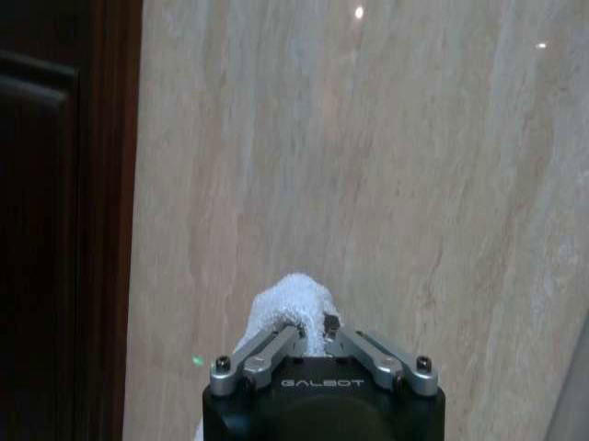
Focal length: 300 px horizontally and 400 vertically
The range from the camera to pixel (491, 30) is 26.2 cm.
The camera's distance to pixel (484, 40) comes out to 26.3 cm.
The direct distance between pixel (484, 40) and pixel (491, 30) works out to 0.9 cm.
